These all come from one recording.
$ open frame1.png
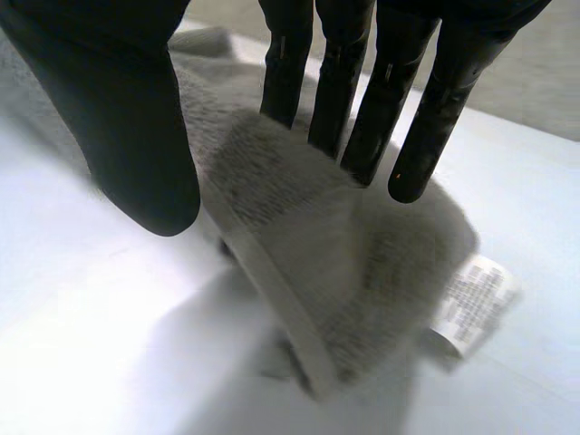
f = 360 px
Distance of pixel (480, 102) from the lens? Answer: 596 millimeters
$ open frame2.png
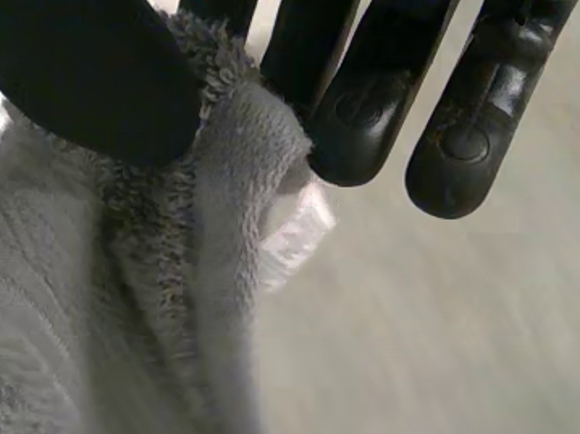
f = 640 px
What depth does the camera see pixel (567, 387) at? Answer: 565 millimeters
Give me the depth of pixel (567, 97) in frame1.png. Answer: 534 millimeters
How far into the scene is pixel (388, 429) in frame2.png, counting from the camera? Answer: 597 millimeters
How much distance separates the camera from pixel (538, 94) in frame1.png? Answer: 551 millimeters
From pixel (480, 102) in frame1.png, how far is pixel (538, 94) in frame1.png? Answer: 82 millimeters
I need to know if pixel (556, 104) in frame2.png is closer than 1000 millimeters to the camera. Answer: Yes
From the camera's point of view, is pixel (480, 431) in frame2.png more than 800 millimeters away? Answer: No
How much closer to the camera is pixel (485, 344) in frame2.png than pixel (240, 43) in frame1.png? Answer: 139 millimeters
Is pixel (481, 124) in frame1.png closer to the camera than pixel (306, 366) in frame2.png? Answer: Yes
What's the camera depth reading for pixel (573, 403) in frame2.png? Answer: 558 millimeters
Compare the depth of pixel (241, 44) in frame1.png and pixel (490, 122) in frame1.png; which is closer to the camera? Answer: Pixel (490, 122) in frame1.png
